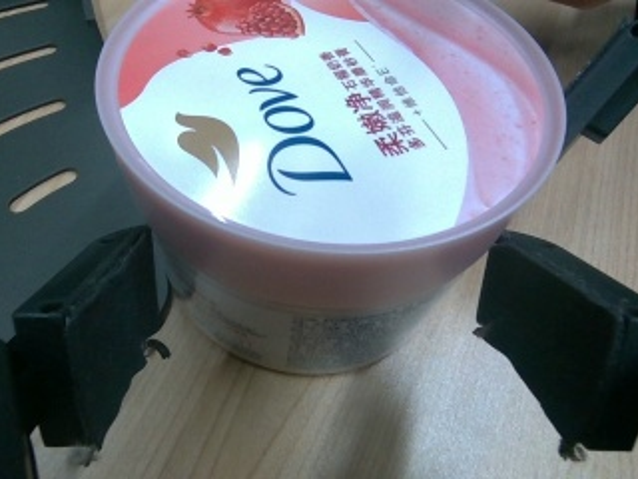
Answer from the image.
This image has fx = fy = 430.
Input: What distance separates the spot at pixel x=577, y=32 from the camera?
Output: around 23.9 centimetres
Input: Measure the spot at pixel x=429, y=44 to the spot at pixel x=419, y=186, straight line.
Output: around 3.7 centimetres
Input: Not the pixel distance, the real one: how far is the spot at pixel x=577, y=32 from the spot at pixel x=72, y=162?
Output: around 25.6 centimetres
Input: How far away does the spot at pixel x=429, y=44 sit from the point where this was shot?
Output: around 9.0 centimetres
Input: Would you say the spot at pixel x=72, y=162 or the spot at pixel x=489, y=70 is farther from the camera?
Output: the spot at pixel x=72, y=162
